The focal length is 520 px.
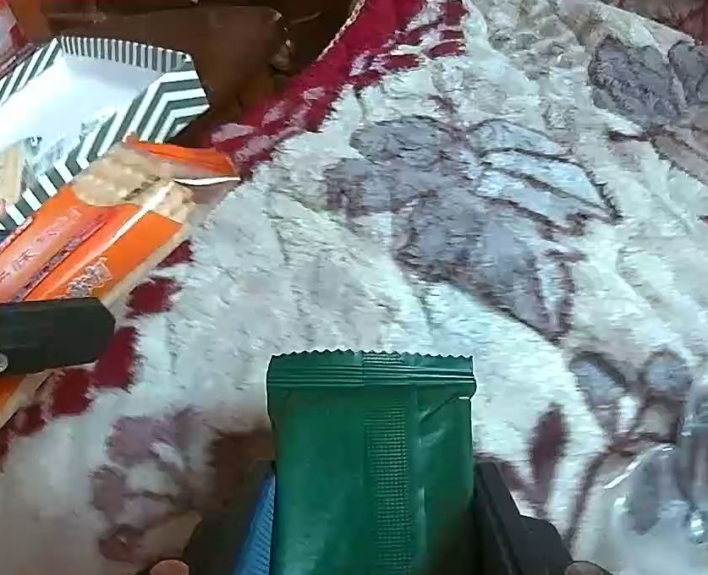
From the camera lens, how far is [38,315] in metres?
0.113

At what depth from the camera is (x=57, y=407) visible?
20.7cm

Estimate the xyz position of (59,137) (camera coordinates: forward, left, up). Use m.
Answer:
(0.317, 0.208, 0.111)

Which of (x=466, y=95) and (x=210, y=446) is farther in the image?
(x=466, y=95)

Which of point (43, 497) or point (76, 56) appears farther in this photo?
point (76, 56)

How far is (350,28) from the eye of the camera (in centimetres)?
36.5

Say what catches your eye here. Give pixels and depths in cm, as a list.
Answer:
- floral blanket [548,195]: 22.9 cm
- green snack packet [379,542]: 10.3 cm

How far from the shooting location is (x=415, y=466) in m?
0.115

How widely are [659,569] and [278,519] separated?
131 millimetres

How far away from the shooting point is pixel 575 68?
0.290 meters

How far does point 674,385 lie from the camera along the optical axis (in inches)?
6.53

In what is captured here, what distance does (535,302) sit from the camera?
191 mm

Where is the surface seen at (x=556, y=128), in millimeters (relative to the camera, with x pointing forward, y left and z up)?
(257, -107, 87)

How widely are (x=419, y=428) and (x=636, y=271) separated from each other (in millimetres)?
141

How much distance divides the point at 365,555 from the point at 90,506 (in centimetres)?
13.3

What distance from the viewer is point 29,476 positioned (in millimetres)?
189

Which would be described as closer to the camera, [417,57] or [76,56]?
[417,57]

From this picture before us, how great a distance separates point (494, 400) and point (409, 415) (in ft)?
0.214
